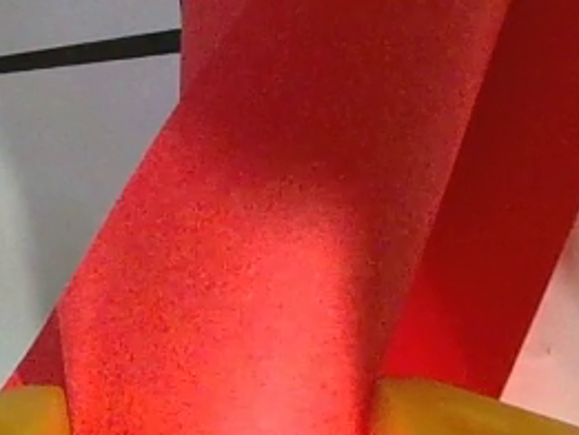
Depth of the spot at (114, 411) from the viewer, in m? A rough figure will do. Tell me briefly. The camera is separated from the spot at (114, 411) by 0.09 m.
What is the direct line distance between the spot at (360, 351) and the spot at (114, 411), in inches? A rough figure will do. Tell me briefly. The estimated distance from the spot at (114, 411) to the spot at (360, 351) is 1 in.
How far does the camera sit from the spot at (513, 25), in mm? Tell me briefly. Relative to the camera, the spot at (513, 25) sits at a depth of 96 mm.
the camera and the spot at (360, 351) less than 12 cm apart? Yes
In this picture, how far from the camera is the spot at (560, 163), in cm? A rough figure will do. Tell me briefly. The depth of the spot at (560, 163) is 10 cm.
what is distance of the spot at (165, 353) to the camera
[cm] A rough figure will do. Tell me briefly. The distance between the lens and the spot at (165, 353) is 9 cm.
